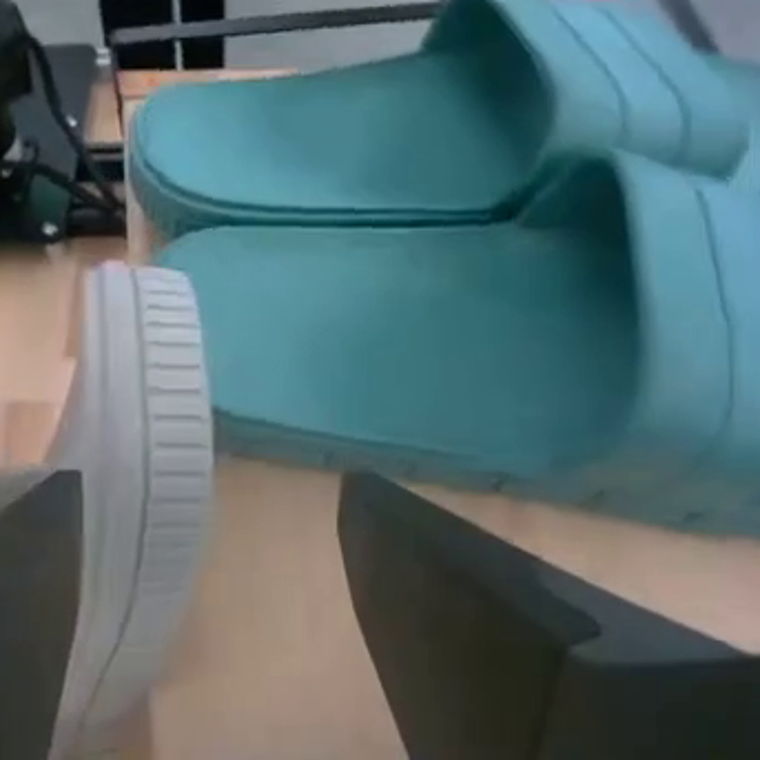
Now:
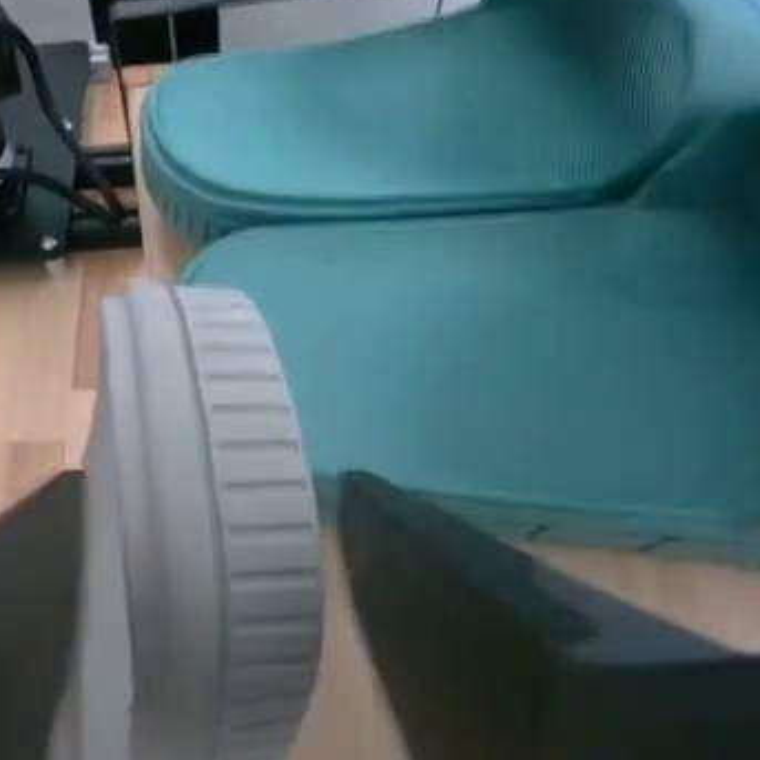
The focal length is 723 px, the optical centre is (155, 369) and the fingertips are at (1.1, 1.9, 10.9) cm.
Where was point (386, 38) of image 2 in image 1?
[341, 74]
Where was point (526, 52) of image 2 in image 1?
[453, 93]
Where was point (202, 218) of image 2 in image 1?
[174, 217]
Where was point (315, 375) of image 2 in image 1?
[250, 345]
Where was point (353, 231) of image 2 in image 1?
[291, 234]
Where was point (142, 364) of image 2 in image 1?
[104, 330]
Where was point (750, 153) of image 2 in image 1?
[593, 193]
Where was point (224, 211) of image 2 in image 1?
[191, 212]
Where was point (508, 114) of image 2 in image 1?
[429, 144]
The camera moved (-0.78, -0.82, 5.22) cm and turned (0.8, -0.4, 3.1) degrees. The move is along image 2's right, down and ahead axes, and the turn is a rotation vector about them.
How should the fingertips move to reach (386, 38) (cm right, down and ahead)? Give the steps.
Same point in image 1: (341, 74)
Lens distortion: small
With the camera's turn undone = (341, 74) rotated by (-0.8, 0.4, -3.1) degrees = (329, 76)
Disparity in x = 329 - 386 = -57 px
Pixels from centre = 329 - 155 = 174 px
Depth = (focal length * move right - pixels from centre * move ahead) / disparity = (723 * (-0.78) - 174 * 5.22) / (-57) = (-563.94 - 908.28) / (-57) = -1472.22 / (-57) = 25.8 cm
Right of the camera = (x - centre x) * depth / focal length = (386 - 155) * 25.8 / 723 = 8.2 cm
Down from the camera = (y - centre y) * depth / focal length = (38 - 369) * 25.8 / 723 = -11.8 cm
From the fingertips = (right, down, depth) - fingertips = (8.2, -11.8, 25.8) - (1.1, 1.9, 10.9) = (7.1, -13.7, 14.9) cm
If I closed now, would that point be between the fingertips? no
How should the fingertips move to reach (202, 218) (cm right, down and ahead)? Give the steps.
Same point in image 1: (174, 217)
Lens distortion: small
With the camera's turn undone = (174, 217) rotated by (-0.8, 0.4, -3.1) degrees = (171, 227)
Disparity in x = 171 - 202 = -31 px
Pixels from centre = 171 - 155 = 16 px
Depth = (focal length * move right - pixels from centre * move ahead) / disparity = (723 * (-0.78) - 16 * 5.22) / (-31) = (-563.94 - 83.52) / (-31) = -647.46 / (-31) = 20.9 cm
Right of the camera = (x - centre x) * depth / focal length = (202 - 155) * 20.9 / 723 = 1.4 cm
Down from the camera = (y - centre y) * depth / focal length = (218 - 369) * 20.9 / 723 = -4.4 cm
From the fingertips = (right, down, depth) - fingertips = (1.4, -4.4, 20.9) - (1.1, 1.9, 10.9) = (0.3, -6.3, 10.0) cm
If I closed now, would that point be between the fingertips? no
